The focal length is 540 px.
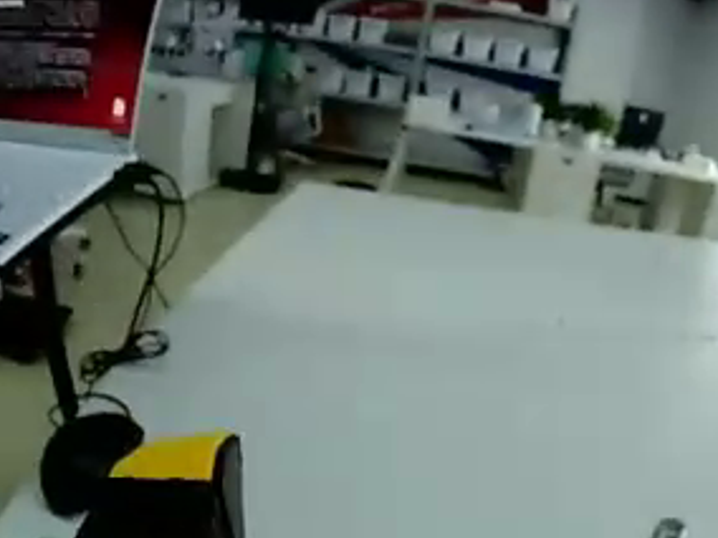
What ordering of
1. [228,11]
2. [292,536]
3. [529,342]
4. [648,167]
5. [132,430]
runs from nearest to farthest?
[292,536] → [132,430] → [529,342] → [648,167] → [228,11]

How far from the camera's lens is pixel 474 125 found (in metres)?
3.087

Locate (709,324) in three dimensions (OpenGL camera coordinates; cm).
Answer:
(53.5, -10.2, -70.4)

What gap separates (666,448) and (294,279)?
515 millimetres

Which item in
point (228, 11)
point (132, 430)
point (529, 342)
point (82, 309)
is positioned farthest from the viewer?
point (228, 11)

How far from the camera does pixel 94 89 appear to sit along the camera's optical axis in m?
0.503

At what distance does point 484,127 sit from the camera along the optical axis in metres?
3.098

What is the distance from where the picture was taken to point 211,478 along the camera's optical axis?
9.5cm

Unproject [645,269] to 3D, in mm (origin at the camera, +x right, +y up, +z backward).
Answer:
(554, -9, -939)

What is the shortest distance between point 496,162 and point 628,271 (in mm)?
4750

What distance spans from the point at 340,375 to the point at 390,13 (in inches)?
211.90

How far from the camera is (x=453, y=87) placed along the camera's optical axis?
16.976ft

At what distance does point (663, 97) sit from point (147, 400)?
5.980 meters

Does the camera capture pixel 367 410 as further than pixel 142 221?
No

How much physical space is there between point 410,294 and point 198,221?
2896 millimetres

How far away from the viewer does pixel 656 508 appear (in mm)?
358

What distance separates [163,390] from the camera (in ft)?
1.556

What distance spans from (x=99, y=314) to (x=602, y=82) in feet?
16.505

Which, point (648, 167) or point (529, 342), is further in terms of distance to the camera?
point (648, 167)

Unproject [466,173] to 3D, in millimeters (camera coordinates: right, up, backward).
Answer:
(1126, 1013, -5509)

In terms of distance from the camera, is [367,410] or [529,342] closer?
[367,410]

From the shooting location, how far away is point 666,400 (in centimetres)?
50.8

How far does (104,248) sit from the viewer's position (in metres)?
2.707
